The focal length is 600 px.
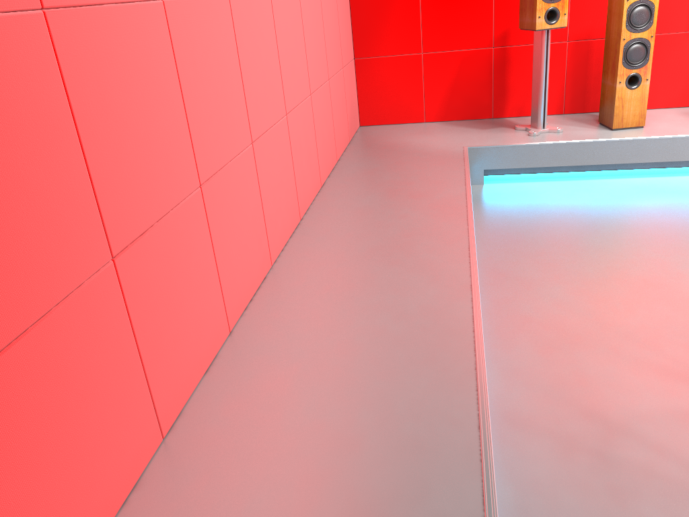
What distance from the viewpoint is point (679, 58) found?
4061 millimetres

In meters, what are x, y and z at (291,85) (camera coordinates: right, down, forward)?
(-0.24, -0.78, 2.70)

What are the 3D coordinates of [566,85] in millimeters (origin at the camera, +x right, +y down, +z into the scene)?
(1582, -1228, 4246)

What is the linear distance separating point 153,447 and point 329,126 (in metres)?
2.43

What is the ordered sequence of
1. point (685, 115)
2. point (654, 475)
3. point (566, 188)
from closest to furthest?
point (654, 475), point (566, 188), point (685, 115)

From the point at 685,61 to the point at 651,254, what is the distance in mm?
2098

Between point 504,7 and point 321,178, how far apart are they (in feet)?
6.42

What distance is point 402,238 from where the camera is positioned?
8.28 ft

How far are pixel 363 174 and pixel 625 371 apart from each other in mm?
1881

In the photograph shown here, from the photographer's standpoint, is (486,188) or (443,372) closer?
(443,372)

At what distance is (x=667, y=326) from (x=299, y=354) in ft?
4.52

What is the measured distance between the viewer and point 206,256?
176cm

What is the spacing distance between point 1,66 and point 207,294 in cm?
91

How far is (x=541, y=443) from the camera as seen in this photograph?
170 centimetres

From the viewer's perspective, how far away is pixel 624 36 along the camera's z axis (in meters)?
3.56

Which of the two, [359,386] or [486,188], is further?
[486,188]

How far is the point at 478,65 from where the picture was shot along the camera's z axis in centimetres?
429

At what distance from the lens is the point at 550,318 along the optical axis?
2.31 metres

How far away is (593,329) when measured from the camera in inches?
87.0

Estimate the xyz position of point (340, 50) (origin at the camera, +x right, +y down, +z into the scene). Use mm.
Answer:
(-28, -1348, 3874)

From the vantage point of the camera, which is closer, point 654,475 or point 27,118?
point 27,118

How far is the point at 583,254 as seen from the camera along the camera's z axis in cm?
278

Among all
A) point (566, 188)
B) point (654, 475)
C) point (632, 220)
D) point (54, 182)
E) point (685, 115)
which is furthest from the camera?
point (685, 115)
